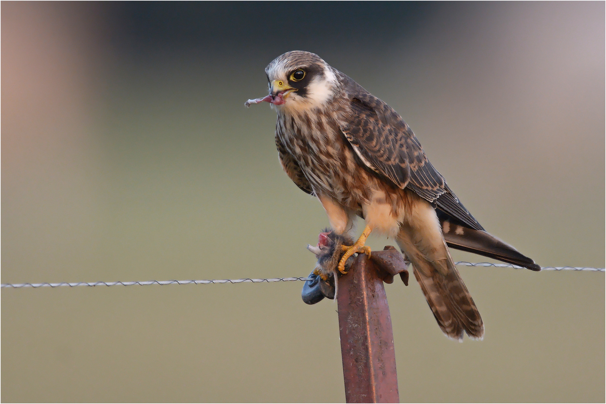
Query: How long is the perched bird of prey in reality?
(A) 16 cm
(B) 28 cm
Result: B
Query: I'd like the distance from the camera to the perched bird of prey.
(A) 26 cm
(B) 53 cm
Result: B
